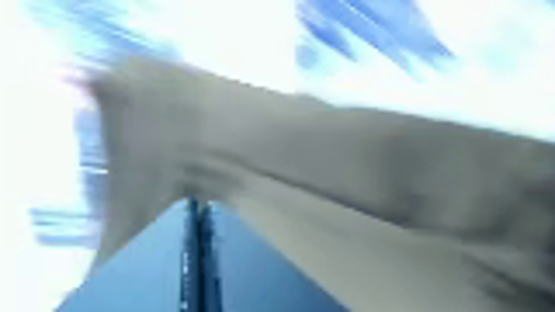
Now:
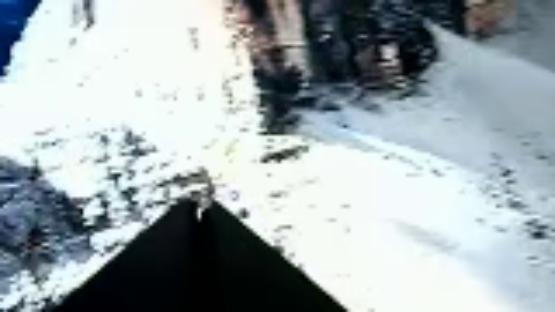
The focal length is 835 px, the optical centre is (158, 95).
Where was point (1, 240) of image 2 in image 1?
out of view
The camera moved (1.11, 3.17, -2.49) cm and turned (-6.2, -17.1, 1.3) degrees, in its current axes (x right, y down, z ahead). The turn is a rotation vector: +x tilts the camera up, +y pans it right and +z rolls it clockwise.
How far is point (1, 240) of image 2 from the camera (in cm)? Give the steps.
Same point in image 1: out of view, so can't triangulate
Estimated depth ≈ 46.1 cm
